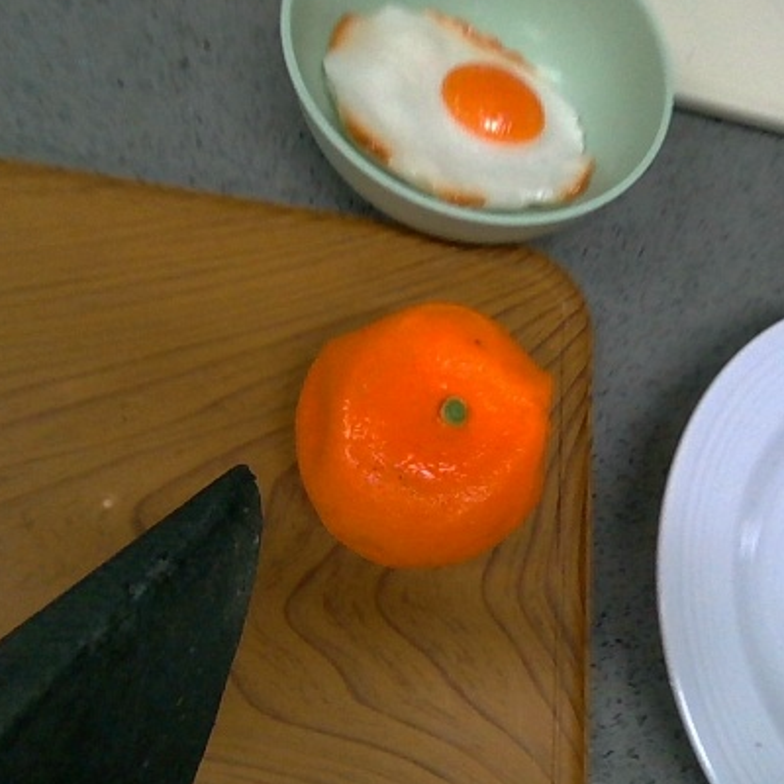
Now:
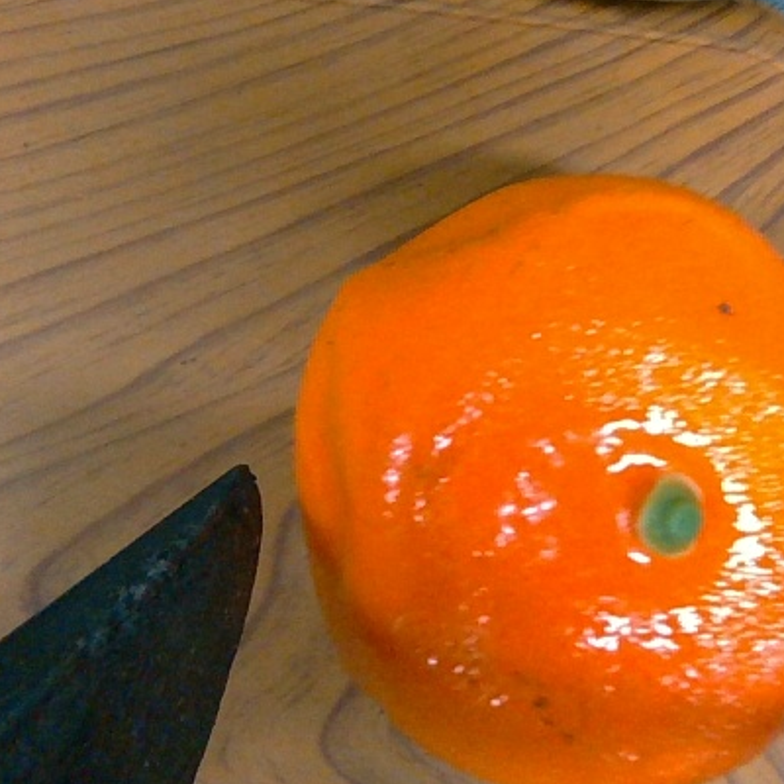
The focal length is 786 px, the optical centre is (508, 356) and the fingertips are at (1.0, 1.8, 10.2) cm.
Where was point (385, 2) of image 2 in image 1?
[344, 239]
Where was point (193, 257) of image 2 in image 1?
[240, 349]
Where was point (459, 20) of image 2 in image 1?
[380, 249]
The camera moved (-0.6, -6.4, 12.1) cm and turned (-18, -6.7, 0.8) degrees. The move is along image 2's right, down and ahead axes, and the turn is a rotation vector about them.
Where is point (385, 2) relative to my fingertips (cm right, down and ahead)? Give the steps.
In image 1: (344, 239)
Lens distortion: small, but the point shifts too little to triangulate reliably
Depth ≈ 13.4 cm
Right of the camera = (x - centre x) · depth / focal length = (385 - 508) · 13.4 / 786 = -2.1 cm
Down from the camera = (y - centre y) · depth / focal length = (2 - 356) · 13.4 / 786 = -6.0 cm
Offset = (right, down, depth) - fingertips = (-2.1, -6.0, 13.4) - (1.0, 1.8, 10.2) = (-3.1, -7.8, 3.2) cm
If I closed now, would that point be between the fingertips? no
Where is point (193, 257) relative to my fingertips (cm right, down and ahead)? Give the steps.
In image 1: (240, 349)
Lens distortion: small
With the camera's turn undone = (240, 349) rotated by (18, 6.7, -0.8) degrees = (327, 100)
Shift in y = 100 - 257 = -157 px
Pixels from centre = 100 - 356 = -256 px
Depth = (focal length · move down - pixels from centre · move ahead) / shift = (786 · (-6.4) - (-256) · 12.1) / (-157) = (-5030.4 - (-3097.6)) / (-157) = -1932.8 / (-157) = 12.3 cm
Right of the camera = (x - centre x) · depth / focal length = (193 - 508) · 12.3 / 786 = -4.9 cm
Down from the camera = (y - centre y) · depth / focal length = (257 - 356) · 12.3 / 786 = -1.5 cm
Offset = (right, down, depth) - fingertips = (-4.9, -1.5, 12.3) - (1.0, 1.8, 10.2) = (-5.9, -3.3, 2.1) cm
If I closed now, would that point be between the fingertips? no
